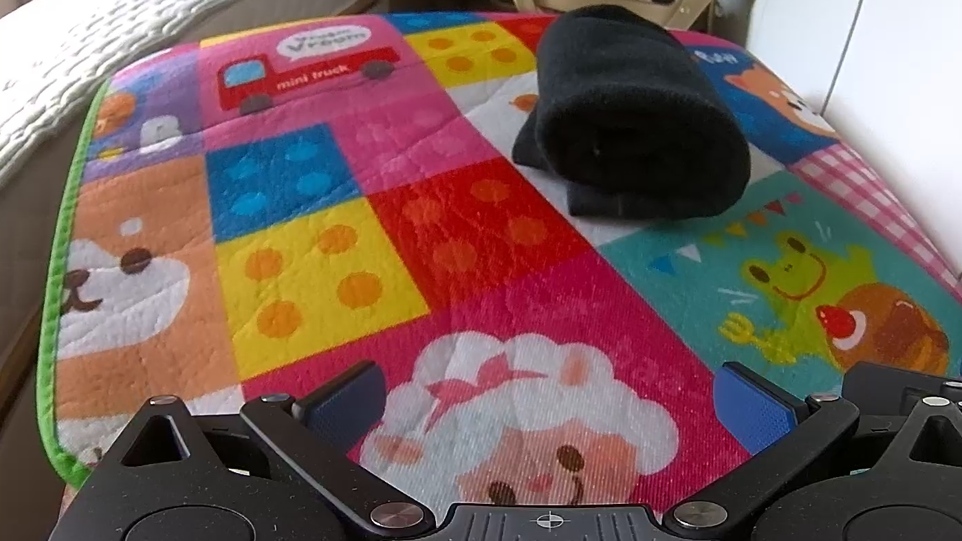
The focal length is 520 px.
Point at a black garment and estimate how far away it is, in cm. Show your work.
Location: (632, 117)
Endpoints: (537, 96), (748, 146)
Span in pixels = sqrt((748 - 537)**2 + (146 - 96)**2) = 217 px
Real span ~ 11.7 cm
Depth = focal length * real span / span in pixels = 520 * 11.7 / 217 = 28.0 cm
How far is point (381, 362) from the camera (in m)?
0.206
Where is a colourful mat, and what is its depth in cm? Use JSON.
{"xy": [436, 227], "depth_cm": 27.2}
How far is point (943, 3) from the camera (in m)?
0.369
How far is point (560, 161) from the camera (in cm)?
27.6
